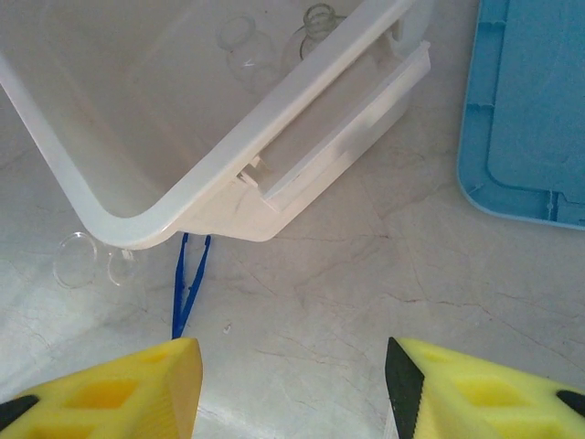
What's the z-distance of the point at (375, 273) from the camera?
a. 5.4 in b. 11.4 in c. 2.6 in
b.
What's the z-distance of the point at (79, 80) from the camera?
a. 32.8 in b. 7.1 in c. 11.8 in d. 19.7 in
c.
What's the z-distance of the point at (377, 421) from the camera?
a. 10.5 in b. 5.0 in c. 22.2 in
a.
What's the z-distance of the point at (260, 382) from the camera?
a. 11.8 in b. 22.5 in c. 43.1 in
a.
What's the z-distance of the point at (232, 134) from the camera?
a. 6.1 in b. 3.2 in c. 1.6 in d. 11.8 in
a.
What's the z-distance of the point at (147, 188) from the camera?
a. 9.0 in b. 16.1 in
a.
